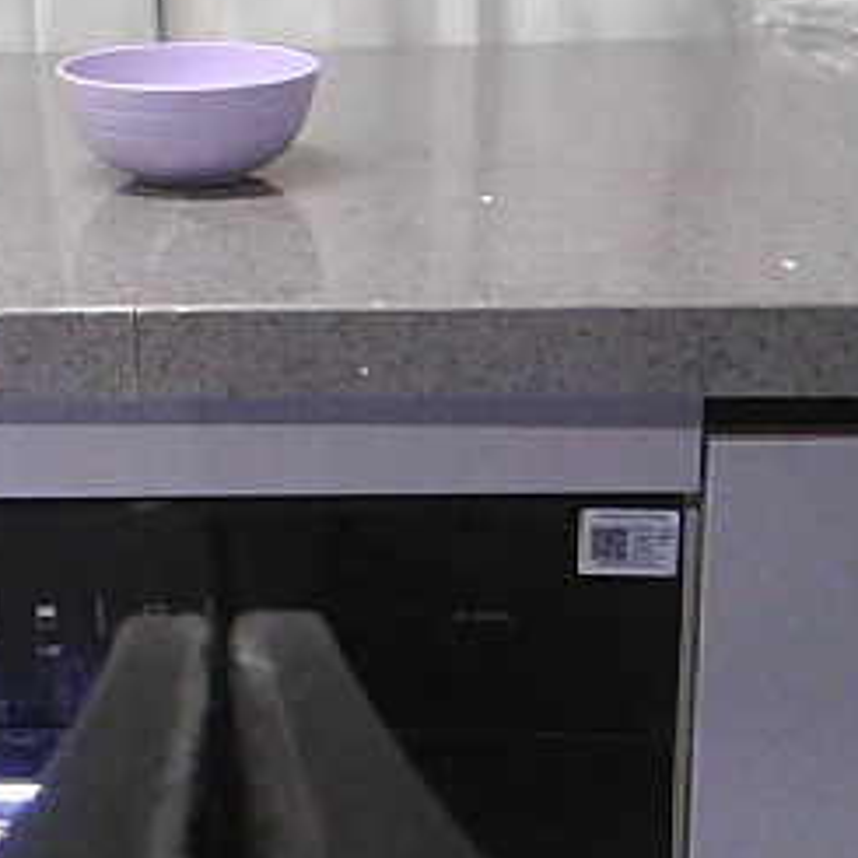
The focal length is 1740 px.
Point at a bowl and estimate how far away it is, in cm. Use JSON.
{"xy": [183, 117], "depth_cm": 82.4}
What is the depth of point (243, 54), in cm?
93.5
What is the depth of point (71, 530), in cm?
73.7
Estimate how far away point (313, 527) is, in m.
0.73
